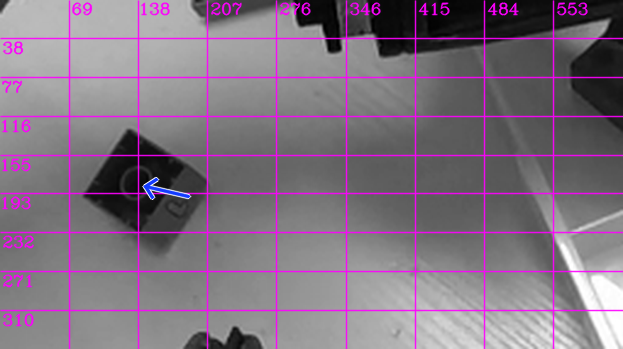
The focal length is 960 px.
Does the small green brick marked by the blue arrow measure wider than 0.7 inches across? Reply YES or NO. YES
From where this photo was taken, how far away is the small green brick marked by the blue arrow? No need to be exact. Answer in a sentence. The small green brick marked by the blue arrow has a depth from the camera of 14 inches.
